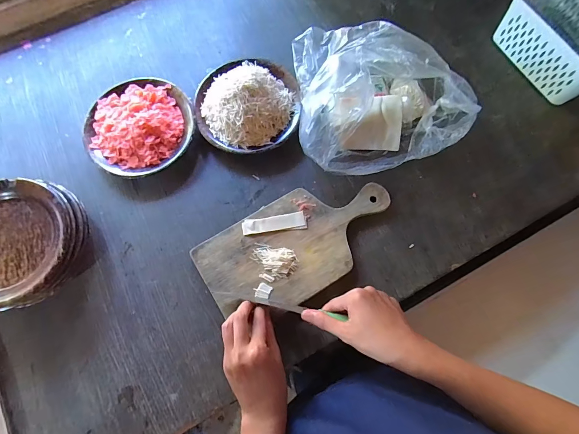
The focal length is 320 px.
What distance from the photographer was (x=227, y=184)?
548 millimetres

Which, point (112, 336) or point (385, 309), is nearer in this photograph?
point (385, 309)

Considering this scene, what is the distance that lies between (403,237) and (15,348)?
611 mm

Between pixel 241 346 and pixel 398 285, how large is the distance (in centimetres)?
25.5

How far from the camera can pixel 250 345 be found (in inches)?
15.72

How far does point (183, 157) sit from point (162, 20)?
32.1cm

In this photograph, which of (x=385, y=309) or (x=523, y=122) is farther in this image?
(x=523, y=122)

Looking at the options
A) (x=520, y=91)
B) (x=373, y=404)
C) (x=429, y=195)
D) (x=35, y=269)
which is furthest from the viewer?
(x=520, y=91)

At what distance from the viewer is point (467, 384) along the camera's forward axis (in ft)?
1.114

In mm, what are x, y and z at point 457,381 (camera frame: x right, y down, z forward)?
(178, 175, 341)

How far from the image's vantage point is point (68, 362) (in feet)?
1.535

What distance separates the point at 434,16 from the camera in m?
0.655

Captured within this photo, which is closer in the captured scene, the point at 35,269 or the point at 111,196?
the point at 35,269

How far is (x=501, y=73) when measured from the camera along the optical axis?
599 millimetres

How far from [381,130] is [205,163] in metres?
0.305

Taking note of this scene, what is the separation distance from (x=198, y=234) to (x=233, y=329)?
0.174 meters

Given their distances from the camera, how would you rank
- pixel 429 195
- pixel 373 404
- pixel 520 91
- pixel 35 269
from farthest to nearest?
pixel 520 91
pixel 429 195
pixel 35 269
pixel 373 404

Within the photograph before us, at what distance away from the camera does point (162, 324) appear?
0.482 meters

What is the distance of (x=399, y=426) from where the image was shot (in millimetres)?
312

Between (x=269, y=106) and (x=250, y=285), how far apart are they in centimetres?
29.3

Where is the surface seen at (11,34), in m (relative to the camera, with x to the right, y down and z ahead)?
(-0.546, -0.359, 0.631)

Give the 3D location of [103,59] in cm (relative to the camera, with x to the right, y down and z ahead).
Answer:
(-36.2, -30.7, 62.4)

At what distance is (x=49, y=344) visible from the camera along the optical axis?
473mm
